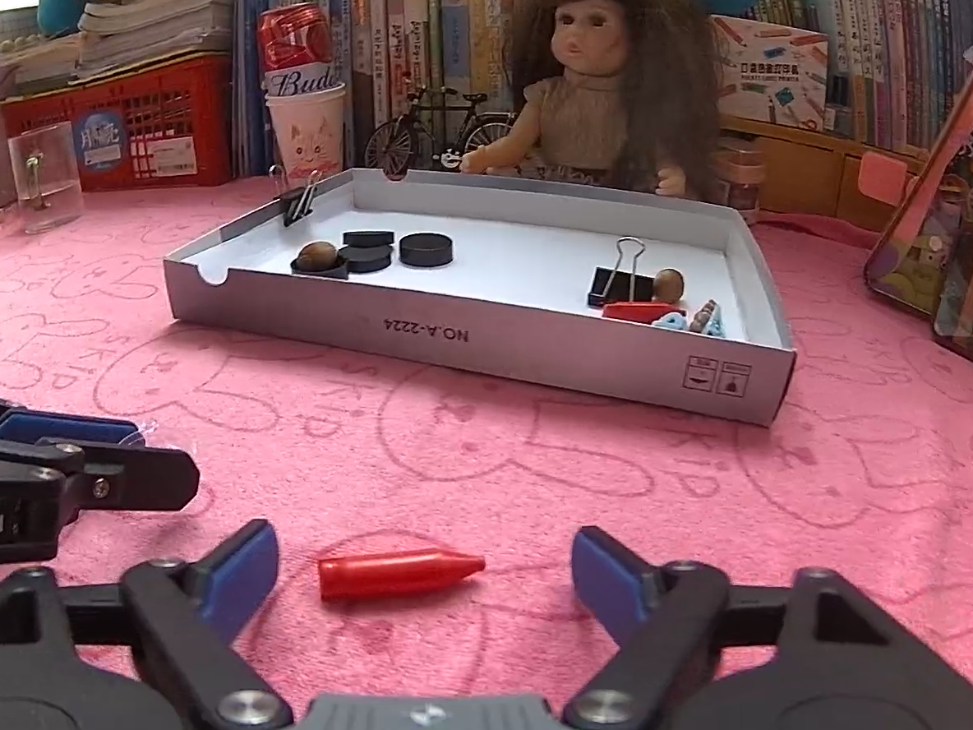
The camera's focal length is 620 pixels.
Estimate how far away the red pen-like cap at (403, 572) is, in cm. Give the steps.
Real size ≈ 4.7 cm
Edge pixels: (319, 580), (485, 565)
Size in the image = √((485 - 319)² + (580 - 565)²) = 167 px
Distance from the camera = focal length · real size / size in the image = 620 · 4.7 / 167 = 17.4 cm
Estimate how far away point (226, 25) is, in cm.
56.2
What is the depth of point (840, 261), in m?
0.425
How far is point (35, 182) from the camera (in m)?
0.494
